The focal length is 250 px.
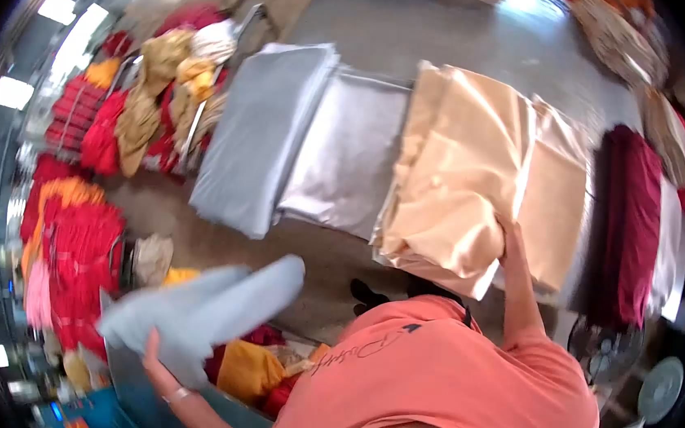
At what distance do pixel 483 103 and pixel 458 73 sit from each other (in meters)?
0.112

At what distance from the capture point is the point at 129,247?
141.3 centimetres

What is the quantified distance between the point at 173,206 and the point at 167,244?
0.282 metres

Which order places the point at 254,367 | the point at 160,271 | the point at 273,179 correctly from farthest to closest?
the point at 160,271, the point at 254,367, the point at 273,179

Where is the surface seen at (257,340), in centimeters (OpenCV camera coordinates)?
(-41.1, 60.4, 105.0)

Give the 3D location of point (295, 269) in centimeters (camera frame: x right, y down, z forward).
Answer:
(-12.2, 14.3, 62.8)

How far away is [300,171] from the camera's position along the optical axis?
0.614 meters

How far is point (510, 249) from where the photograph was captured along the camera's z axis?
0.400m

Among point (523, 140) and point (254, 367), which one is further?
point (254, 367)

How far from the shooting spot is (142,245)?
138.3 centimetres

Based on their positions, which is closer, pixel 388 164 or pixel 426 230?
pixel 426 230

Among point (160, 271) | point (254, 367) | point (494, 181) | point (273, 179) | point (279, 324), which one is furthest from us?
point (160, 271)

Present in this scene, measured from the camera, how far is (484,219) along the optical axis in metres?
0.427

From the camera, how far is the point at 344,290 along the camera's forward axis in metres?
1.304

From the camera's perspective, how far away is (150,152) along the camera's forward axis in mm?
1303

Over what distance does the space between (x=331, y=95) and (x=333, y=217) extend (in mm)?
337

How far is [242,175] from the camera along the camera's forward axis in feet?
1.999

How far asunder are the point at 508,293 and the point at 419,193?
272 millimetres

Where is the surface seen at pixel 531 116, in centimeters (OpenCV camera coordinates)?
(49.8, -26.6, 48.6)

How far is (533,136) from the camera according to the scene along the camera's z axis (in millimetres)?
482

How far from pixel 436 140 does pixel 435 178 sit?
99 mm

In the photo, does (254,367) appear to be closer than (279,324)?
Yes

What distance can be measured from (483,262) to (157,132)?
184.2cm
